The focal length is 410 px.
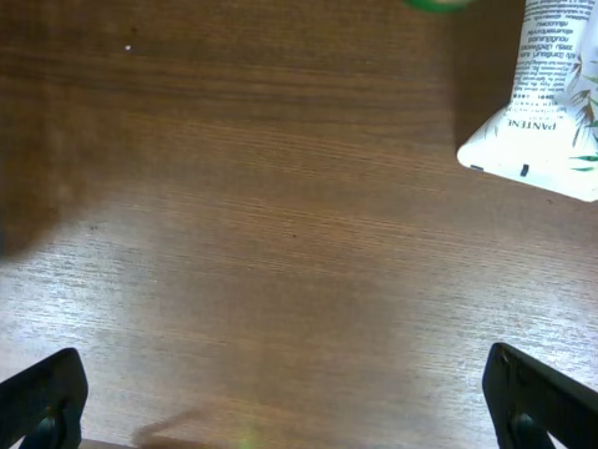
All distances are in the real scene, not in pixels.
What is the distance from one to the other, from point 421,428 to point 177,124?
0.967 ft

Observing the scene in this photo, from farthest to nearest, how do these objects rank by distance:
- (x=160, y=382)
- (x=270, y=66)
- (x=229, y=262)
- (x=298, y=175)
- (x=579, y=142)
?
(x=160, y=382), (x=229, y=262), (x=298, y=175), (x=270, y=66), (x=579, y=142)

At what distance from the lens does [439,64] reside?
24.0 cm

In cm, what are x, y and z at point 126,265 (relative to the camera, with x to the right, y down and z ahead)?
(-12.8, 3.0, 29.7)

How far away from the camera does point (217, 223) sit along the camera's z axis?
281mm

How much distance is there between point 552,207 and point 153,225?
0.875ft

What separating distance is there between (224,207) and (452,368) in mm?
206

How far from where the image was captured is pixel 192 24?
0.242 metres

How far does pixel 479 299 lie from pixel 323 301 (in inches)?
4.27

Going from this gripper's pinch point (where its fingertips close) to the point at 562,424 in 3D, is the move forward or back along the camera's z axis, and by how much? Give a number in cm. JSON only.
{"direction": "back", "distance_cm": 2.8}

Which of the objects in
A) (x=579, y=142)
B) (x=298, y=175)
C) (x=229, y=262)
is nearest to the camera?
(x=579, y=142)

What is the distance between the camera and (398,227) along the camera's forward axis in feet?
0.895

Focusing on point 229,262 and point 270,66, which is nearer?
point 270,66

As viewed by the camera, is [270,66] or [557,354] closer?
[270,66]

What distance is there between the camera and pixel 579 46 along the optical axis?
0.623 feet

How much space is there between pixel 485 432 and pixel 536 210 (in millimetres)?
181

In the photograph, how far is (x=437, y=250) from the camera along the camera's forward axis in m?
0.275

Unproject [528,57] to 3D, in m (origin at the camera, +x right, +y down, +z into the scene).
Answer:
(0.109, -0.079, 0.193)

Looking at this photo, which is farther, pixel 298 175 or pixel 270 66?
pixel 298 175

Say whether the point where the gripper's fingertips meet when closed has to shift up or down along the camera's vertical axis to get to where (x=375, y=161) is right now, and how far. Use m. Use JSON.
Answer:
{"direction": "up", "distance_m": 0.074}

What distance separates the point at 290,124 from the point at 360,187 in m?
0.061

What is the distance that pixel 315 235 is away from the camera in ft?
0.915

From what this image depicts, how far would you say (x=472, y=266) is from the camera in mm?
277

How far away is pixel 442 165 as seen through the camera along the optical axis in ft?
0.846

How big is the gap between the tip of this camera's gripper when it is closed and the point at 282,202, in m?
0.185

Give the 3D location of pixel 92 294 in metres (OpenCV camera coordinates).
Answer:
(-0.160, 0.055, 0.307)

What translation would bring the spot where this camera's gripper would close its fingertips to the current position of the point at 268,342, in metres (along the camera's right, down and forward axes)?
(-0.020, 0.056, 0.214)
